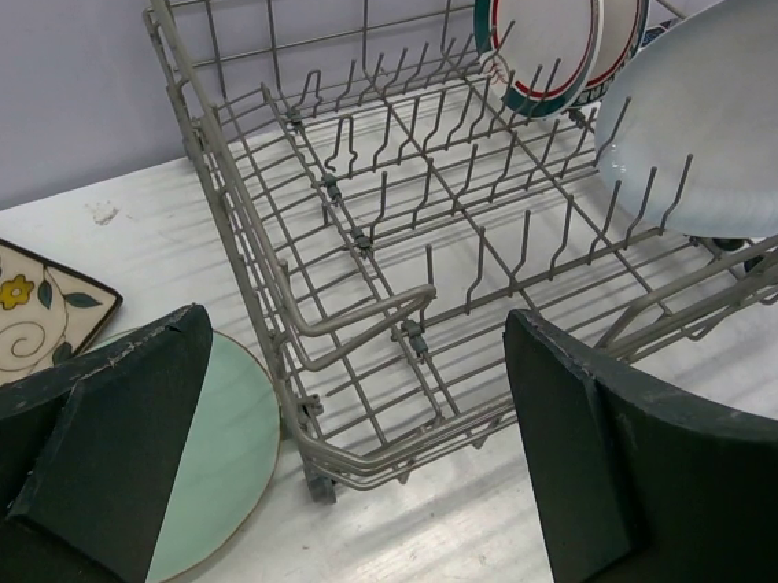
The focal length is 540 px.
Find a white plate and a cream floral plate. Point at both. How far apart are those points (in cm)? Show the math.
White plate: at (723, 92), depth ≈ 45.7 cm
Cream floral plate: at (22, 314), depth ≈ 47.9 cm
Offset in the image plane ≈ 64.5 cm
Depth offset = 47.9 − 45.7 = 2.2 cm
Straight-line distance = √(offset in the image plane² + depth offset²) = √(64.5² + 2.2²) = 64.5 cm
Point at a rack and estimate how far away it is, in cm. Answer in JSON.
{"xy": [391, 209], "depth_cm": 56.6}
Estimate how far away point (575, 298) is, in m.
0.513
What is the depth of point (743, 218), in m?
0.453
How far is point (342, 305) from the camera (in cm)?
49.5
